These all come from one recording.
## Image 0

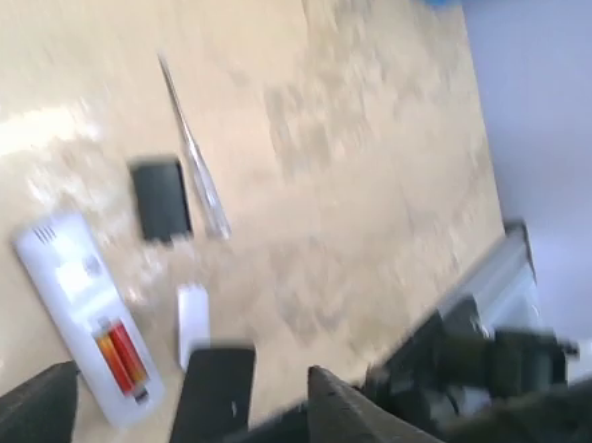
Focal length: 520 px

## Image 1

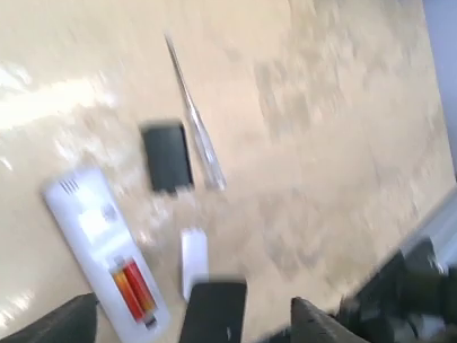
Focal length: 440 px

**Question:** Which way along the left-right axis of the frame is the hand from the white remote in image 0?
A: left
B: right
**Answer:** B

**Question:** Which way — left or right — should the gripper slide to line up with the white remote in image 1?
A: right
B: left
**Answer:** B

